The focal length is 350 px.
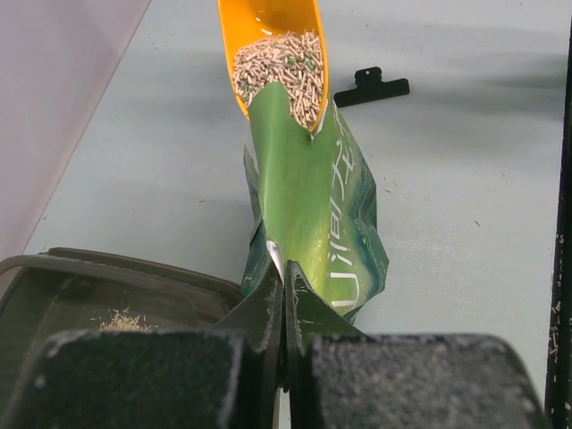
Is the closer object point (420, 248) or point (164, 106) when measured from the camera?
point (420, 248)

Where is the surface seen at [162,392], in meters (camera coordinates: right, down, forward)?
(-0.013, 0.018, 0.035)

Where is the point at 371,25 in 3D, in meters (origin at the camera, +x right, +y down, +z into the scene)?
(0.126, -0.294, 0.531)

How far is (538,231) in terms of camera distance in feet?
1.246

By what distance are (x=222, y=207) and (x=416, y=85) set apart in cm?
31.4

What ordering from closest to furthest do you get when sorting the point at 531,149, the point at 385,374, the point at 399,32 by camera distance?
1. the point at 385,374
2. the point at 531,149
3. the point at 399,32

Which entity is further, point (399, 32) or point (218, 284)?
point (399, 32)

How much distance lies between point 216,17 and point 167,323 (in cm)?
52.5

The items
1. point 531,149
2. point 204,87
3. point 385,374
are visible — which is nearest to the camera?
point 385,374

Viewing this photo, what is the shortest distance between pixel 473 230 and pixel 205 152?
1.230 feet

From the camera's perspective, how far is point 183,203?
49.9cm

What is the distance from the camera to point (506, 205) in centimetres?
39.7

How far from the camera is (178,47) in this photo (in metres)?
0.616

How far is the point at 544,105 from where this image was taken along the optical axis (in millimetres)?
425

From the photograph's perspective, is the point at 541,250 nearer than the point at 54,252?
Yes

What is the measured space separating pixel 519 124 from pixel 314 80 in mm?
347

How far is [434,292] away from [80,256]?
43.0 cm

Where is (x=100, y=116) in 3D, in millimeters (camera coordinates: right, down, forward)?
(-328, -175, 602)

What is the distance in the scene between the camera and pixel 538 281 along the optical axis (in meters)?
0.364

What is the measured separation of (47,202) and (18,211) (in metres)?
0.045

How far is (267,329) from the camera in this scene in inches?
3.17

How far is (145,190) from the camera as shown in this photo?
523mm

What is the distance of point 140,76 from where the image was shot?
61.3cm
